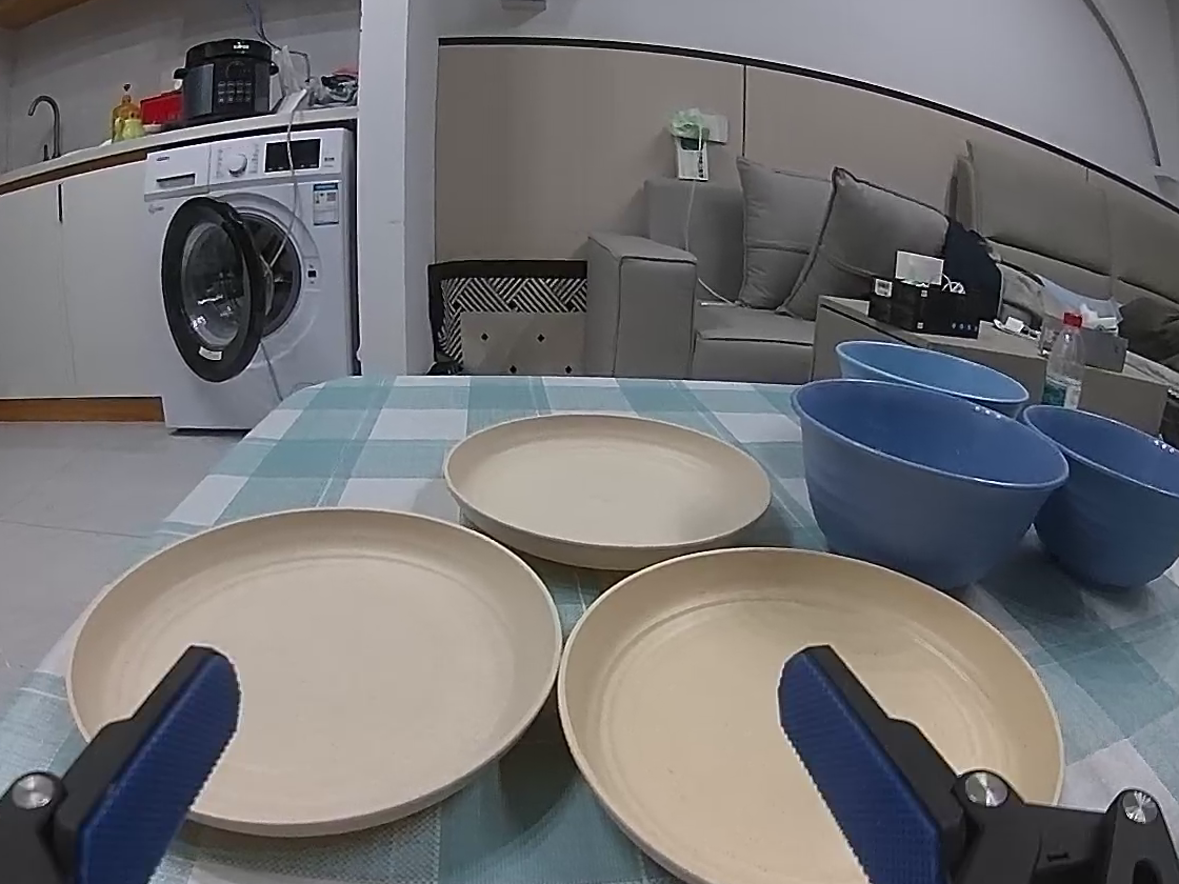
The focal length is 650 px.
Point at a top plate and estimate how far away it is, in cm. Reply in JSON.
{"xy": [605, 491], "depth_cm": 41.0}
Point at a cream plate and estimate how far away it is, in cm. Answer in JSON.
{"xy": [675, 663], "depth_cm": 24.6}
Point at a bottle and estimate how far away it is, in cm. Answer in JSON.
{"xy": [1061, 387], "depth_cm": 68.8}
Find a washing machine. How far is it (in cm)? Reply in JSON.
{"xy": [254, 255], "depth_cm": 131.4}
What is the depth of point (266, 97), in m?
1.586
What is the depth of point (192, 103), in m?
1.489
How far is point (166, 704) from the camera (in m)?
0.082
